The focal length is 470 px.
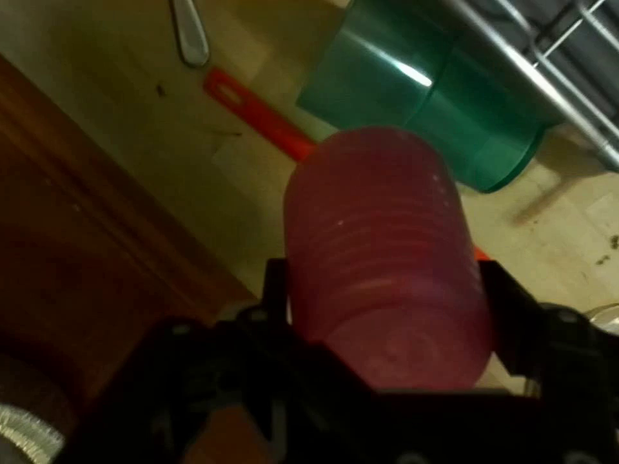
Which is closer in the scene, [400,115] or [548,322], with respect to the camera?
[548,322]

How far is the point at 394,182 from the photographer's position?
0.15 m

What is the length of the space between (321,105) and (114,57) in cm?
18.4

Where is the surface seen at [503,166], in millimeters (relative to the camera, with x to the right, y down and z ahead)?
(120, -41, 299)

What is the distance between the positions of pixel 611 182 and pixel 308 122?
0.736 ft

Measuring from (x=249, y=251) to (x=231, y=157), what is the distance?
0.09m

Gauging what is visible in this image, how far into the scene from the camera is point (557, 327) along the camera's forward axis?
119 millimetres

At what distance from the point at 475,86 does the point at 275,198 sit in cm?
17.6

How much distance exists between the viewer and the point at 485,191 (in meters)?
0.32

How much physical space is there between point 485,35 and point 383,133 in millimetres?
110

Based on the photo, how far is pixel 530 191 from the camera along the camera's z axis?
365 mm

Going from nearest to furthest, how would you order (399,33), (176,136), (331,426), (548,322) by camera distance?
(331,426)
(548,322)
(399,33)
(176,136)

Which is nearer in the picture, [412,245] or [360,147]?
[412,245]

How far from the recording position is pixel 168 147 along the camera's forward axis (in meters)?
0.39

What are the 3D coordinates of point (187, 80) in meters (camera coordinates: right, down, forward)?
(-0.094, -0.117, 0.362)

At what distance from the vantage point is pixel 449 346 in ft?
0.44

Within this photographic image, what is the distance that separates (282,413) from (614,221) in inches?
14.09

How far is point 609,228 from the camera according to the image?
1.214 feet

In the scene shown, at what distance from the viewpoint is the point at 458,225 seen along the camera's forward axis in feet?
0.50

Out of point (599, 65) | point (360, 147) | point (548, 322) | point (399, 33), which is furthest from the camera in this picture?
point (599, 65)

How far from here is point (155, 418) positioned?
0.09 meters

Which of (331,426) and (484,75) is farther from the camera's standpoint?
(484,75)

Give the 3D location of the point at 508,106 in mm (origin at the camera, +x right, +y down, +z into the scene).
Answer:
(118, -75, 286)
